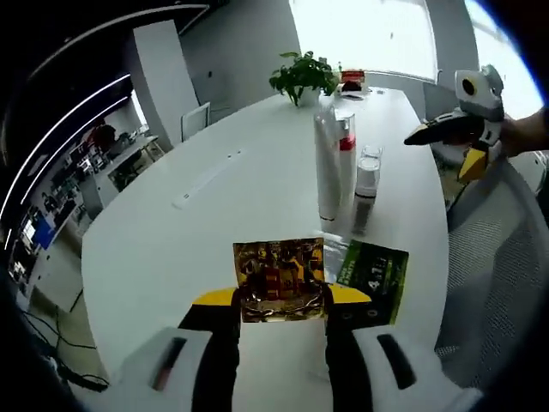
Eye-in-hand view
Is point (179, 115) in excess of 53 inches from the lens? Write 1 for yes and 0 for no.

1

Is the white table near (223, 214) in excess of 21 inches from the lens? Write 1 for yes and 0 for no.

0

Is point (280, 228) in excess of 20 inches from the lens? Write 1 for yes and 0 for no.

0

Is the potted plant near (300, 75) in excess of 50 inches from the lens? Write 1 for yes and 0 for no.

0

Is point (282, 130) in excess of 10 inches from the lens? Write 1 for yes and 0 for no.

1

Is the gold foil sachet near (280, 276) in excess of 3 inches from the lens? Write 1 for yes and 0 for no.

1

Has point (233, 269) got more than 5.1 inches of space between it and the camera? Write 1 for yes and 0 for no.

1

